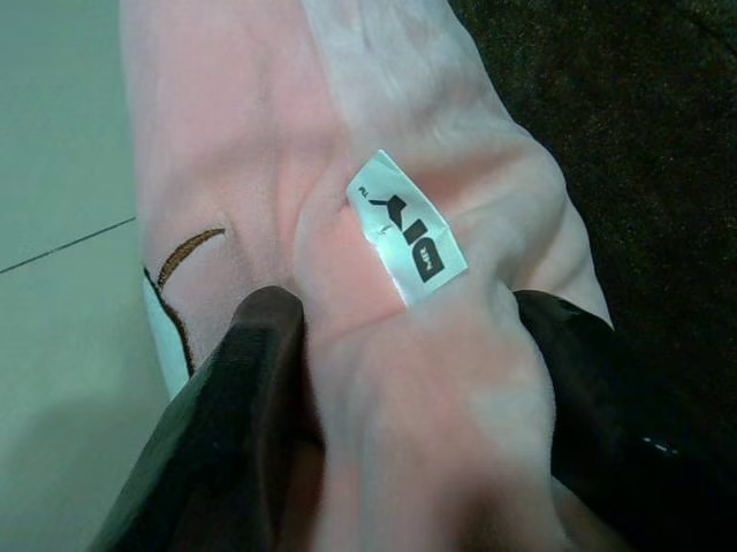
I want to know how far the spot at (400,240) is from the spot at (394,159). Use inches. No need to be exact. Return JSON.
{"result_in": 1}
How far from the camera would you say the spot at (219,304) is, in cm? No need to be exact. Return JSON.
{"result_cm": 10}
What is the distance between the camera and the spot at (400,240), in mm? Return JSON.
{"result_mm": 95}
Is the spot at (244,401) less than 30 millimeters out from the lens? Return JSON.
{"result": false}
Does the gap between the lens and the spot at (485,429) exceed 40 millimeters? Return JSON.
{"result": true}
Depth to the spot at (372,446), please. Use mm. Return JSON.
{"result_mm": 68}
